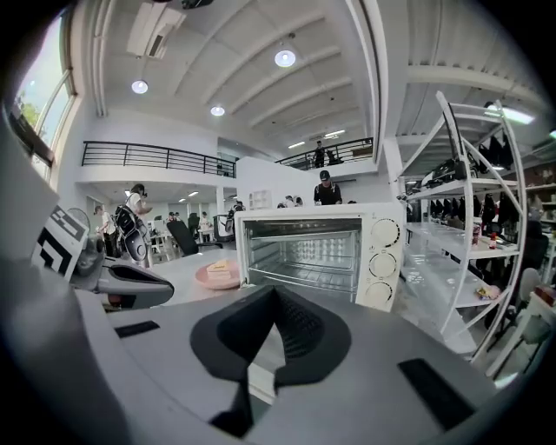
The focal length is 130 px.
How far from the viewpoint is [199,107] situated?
418.2 cm

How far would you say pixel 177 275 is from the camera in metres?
0.509

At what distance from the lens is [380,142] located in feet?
7.344

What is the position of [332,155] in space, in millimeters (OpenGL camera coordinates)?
(2210, 2624, -4707)

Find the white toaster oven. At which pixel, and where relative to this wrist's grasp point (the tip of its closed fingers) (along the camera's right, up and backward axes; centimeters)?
(316, 252), offset (16.9, -7.6, -40.9)

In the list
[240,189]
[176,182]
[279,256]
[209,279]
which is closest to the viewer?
[209,279]

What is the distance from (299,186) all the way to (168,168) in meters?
4.747

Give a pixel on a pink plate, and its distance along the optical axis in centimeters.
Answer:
(201,277), 46.5 centimeters

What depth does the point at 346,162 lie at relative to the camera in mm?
4337

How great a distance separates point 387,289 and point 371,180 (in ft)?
17.965

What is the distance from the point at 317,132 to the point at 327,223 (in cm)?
740.8

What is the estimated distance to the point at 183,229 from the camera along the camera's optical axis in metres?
1.394

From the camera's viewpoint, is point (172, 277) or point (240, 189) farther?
point (240, 189)

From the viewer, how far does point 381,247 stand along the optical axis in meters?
0.206

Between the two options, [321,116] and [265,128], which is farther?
[265,128]

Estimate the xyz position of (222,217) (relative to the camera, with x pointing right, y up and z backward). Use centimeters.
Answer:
(-201.5, 11.9, -470.6)

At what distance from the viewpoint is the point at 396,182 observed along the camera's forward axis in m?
1.881

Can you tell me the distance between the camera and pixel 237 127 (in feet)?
18.075

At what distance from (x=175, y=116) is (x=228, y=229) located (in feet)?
17.240
